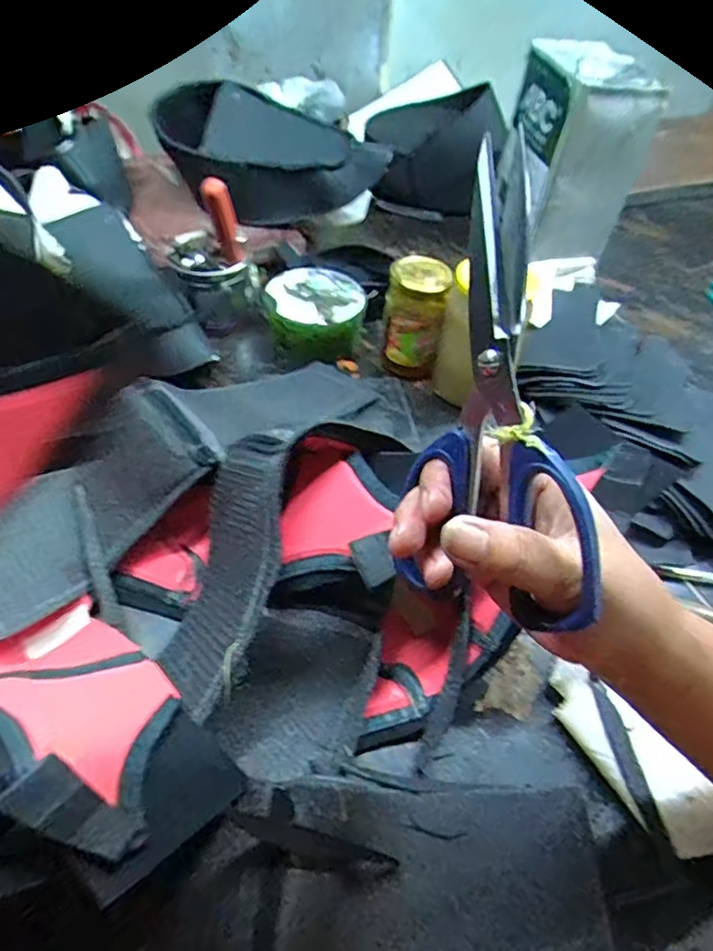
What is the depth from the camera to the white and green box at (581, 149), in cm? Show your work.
Edges: (602, 42), (548, 260)
Physical span across the line of sight: about 27.5 cm
Span in the image = sqrt((602 - 548)^2 + (260 - 42)^2) = 225 px
Focal length: about 580 px
Distance from the camera = focal length * physical span / span in the image = 580 * 27.5 / 225 = 70.9 cm
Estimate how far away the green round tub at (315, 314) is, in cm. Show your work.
Edges: (263, 303), (367, 303)
Physical span across the line of sight: about 11.3 cm
Span in the image = 367 - 263 = 104 px
Distance from the camera = focal length * physical span / span in the image = 580 * 11.3 / 104 = 63.0 cm
